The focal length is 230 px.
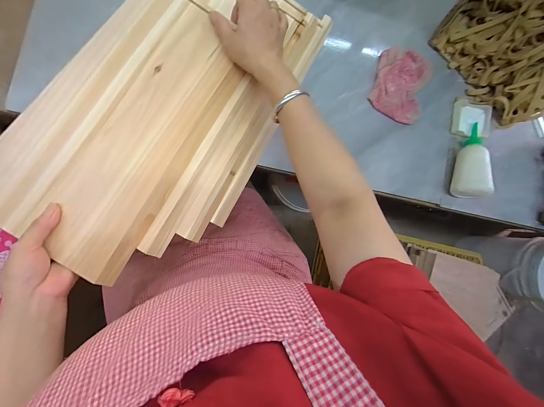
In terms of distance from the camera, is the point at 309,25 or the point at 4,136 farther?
the point at 309,25

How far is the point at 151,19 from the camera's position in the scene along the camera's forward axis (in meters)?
0.351

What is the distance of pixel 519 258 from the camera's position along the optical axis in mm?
973

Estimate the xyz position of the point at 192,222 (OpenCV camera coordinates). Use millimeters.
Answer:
(-129, 31, 378)

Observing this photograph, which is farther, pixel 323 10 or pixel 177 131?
pixel 323 10

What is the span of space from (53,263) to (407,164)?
0.615m

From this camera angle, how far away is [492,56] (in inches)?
18.50

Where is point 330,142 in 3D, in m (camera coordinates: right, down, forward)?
(0.072, -0.075, 0.286)

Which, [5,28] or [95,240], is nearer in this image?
[95,240]

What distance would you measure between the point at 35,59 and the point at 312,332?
1.938 ft

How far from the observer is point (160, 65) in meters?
0.349

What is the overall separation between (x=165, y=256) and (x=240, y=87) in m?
0.377

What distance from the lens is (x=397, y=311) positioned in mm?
171

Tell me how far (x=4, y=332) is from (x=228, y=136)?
367 mm

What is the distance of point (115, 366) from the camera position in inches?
7.08

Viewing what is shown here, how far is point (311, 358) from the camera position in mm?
151

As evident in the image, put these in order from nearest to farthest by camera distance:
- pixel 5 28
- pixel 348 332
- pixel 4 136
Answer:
pixel 348 332, pixel 4 136, pixel 5 28

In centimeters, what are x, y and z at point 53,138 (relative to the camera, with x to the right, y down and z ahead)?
(-30.6, -9.2, 32.7)

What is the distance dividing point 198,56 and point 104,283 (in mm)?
361

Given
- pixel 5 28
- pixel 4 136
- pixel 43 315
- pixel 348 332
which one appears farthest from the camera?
pixel 5 28

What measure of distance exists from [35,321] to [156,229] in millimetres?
167

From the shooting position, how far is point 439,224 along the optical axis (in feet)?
3.554

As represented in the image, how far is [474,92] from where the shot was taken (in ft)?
1.566
